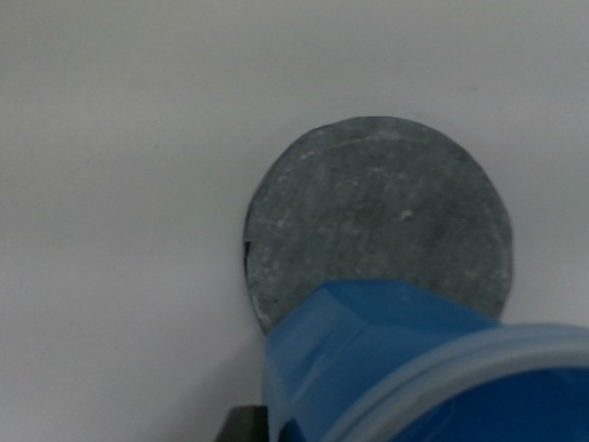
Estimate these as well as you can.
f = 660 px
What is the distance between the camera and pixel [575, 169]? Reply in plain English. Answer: In this image, the depth of pixel [575, 169] is roughly 21.2 cm.
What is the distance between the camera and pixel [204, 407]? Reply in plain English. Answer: In this image, the depth of pixel [204, 407] is roughly 20.0 cm.
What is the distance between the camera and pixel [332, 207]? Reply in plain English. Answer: In this image, the depth of pixel [332, 207] is roughly 19.7 cm.
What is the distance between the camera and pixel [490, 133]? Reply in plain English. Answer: In this image, the depth of pixel [490, 133] is roughly 20.8 cm.
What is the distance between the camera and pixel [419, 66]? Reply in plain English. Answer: In this image, the depth of pixel [419, 66] is roughly 20.4 cm.
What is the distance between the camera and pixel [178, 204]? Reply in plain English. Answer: In this image, the depth of pixel [178, 204] is roughly 19.4 cm.
